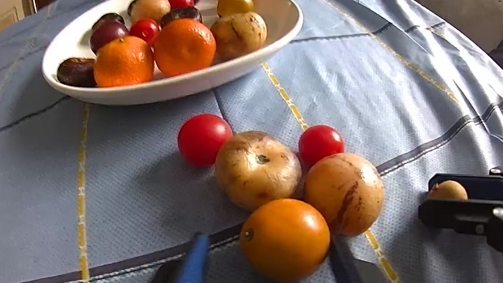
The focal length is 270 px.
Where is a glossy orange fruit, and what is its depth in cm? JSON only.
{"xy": [283, 239], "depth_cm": 10.4}
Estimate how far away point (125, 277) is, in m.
0.121
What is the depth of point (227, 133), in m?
0.155
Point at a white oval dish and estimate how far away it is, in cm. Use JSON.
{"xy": [281, 43], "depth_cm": 18.4}
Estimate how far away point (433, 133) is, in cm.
19.9
